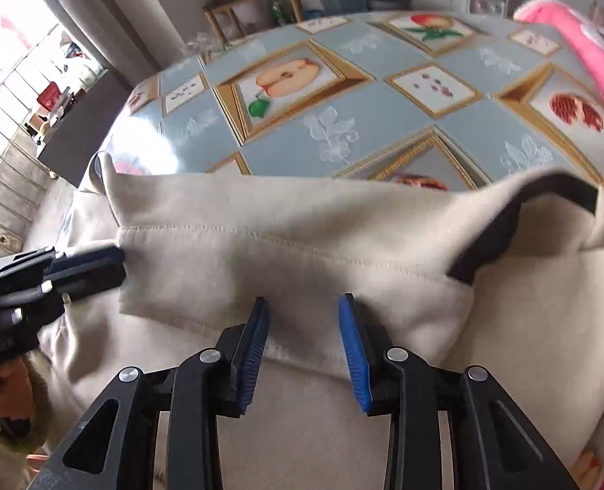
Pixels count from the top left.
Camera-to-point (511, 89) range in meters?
0.154 m
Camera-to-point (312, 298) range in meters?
0.119 m
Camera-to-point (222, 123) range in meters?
0.222 m
